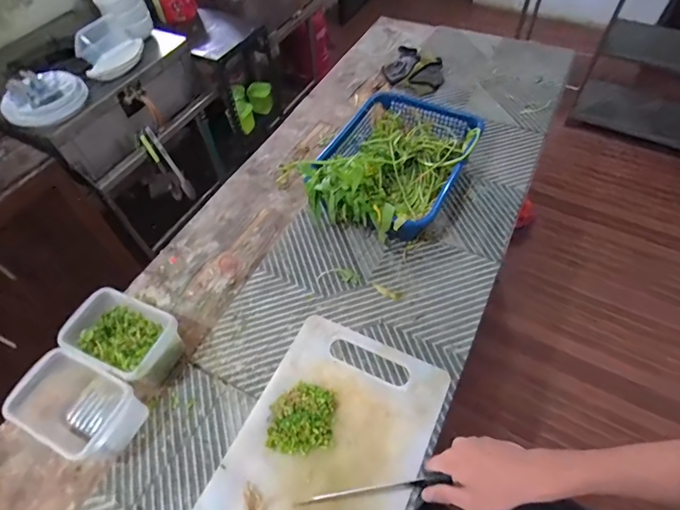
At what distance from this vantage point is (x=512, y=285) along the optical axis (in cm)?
167.5

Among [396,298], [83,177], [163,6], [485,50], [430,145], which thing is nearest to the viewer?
[396,298]

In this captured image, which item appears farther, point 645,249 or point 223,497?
point 645,249

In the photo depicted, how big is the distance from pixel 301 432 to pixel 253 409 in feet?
0.279

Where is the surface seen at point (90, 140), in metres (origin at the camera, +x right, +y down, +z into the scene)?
(-0.758, -0.349, 1.251)

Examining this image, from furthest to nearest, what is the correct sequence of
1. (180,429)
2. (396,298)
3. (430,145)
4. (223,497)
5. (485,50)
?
(485,50) > (430,145) > (396,298) > (180,429) > (223,497)

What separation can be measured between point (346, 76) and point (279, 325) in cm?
80.4

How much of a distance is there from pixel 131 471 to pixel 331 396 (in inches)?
11.72

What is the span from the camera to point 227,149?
1746 millimetres

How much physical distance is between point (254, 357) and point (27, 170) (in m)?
0.921

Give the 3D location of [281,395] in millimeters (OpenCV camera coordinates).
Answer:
(-87, 208, 609)

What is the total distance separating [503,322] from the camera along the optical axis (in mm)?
1625

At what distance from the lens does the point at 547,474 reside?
0.450m

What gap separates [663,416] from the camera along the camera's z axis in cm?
147.2

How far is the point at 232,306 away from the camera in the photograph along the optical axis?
72.7 cm

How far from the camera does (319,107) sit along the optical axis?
106.5 centimetres

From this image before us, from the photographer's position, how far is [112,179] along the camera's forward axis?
1296 millimetres

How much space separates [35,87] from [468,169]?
1.235m

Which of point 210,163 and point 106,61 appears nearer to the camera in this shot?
point 106,61

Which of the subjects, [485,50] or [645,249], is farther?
[645,249]

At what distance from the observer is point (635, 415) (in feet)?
4.896

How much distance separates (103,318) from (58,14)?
4.958ft

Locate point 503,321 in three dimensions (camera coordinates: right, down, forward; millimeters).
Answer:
(648, 263, 1627)
